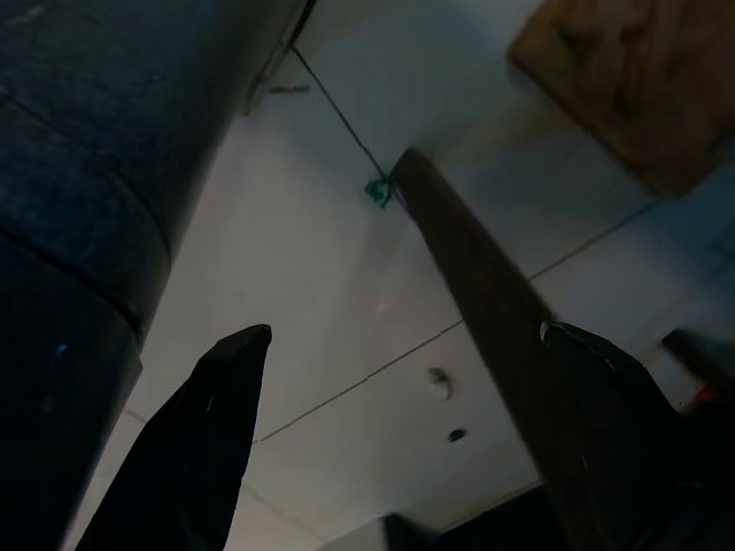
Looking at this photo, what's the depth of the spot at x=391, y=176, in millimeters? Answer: It's 637 mm away.
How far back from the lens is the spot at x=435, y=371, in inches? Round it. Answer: I'd say 32 in.
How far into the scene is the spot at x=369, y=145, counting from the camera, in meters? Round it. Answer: Estimated at 0.61 m.
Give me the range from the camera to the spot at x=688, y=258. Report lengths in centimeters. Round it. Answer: That's 80 cm.
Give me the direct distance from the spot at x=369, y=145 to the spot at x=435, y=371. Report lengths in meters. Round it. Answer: I'd say 0.42 m.
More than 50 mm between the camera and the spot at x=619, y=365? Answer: yes
